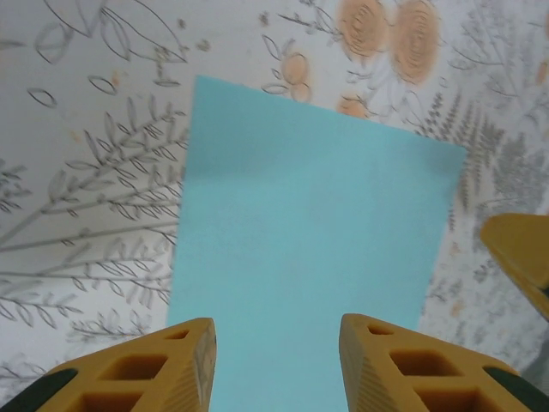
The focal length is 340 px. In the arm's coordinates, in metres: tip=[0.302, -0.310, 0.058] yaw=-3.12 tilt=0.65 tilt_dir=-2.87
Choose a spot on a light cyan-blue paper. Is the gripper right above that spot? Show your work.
Light cyan-blue paper: at (315, 209)
Where the gripper would land: (202, 266)
Error right in the image ≈ 0.058 m
Error up in the image ≈ 0.012 m
Image right, in the arm's axes = (cos(yaw), sin(yaw)) = (cos(-3.12), sin(-3.12)) = (-1.000, -0.022)
Image up, in the arm's axes = (-sin(yaw), cos(yaw)) = (0.022, -1.000)
Move = error right × image right + error up × image up = 0.058 × (-1.000, -0.022) + 0.012 × (0.022, -1.000) = (-0.058, -0.013) m
Target = tip + move = (0.302, -0.310) + (-0.058, -0.013) = (0.244, -0.323) m
Distance to move = √((-0.058)² + (-0.013)²) = 0.059 m
Lined up (within 0.02 m)? 0.059 ≥ 0.02, so no
